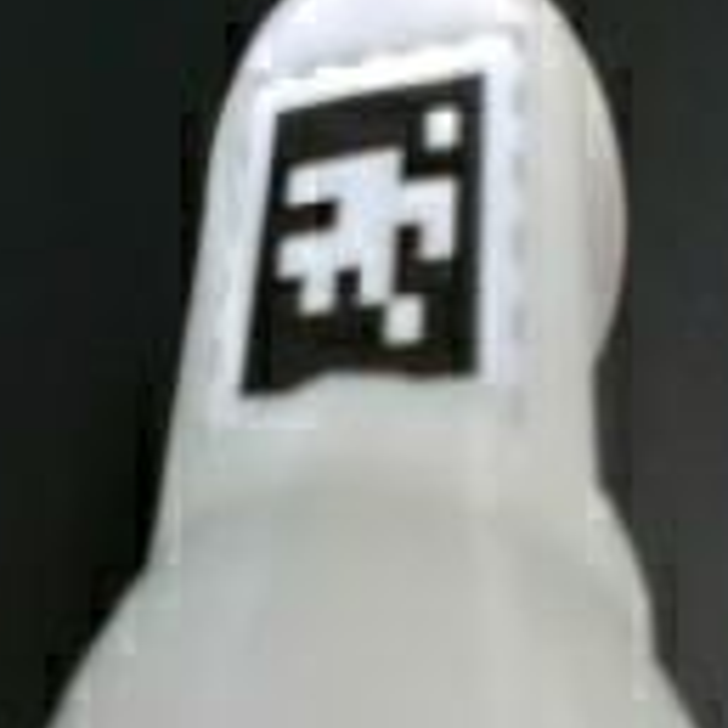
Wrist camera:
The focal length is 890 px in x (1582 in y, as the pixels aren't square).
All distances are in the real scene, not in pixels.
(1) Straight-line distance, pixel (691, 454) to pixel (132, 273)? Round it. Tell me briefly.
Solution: Straight-line distance, pixel (691, 454) to pixel (132, 273): 8 centimeters.
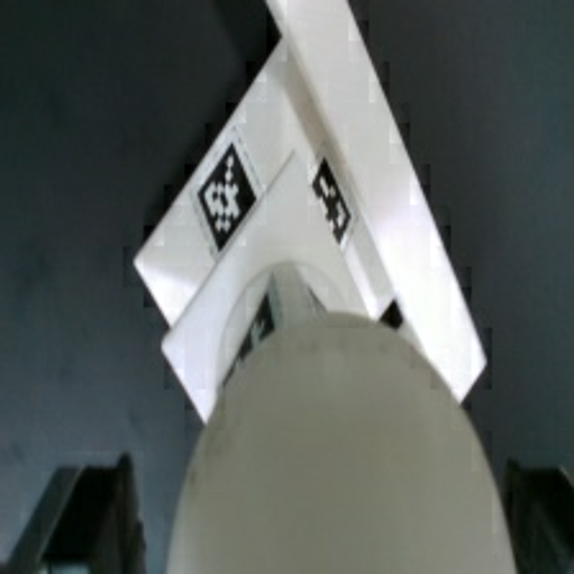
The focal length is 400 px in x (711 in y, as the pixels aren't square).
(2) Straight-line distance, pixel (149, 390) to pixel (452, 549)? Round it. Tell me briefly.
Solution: Straight-line distance, pixel (149, 390) to pixel (452, 549): 17 centimeters.
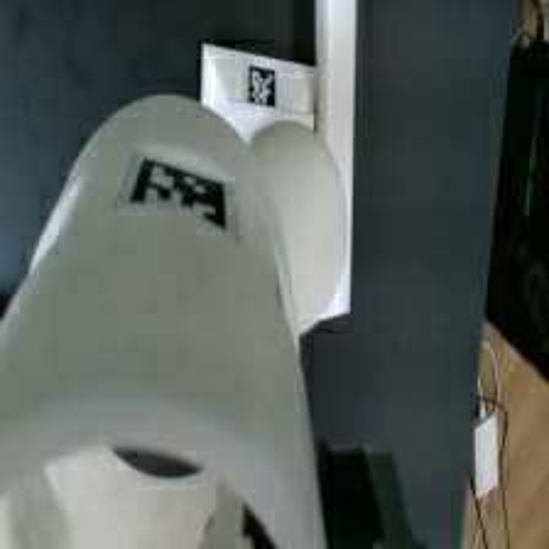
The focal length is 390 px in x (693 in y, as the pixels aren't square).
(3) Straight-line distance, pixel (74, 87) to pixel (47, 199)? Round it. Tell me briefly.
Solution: Straight-line distance, pixel (74, 87) to pixel (47, 199): 5 centimeters.
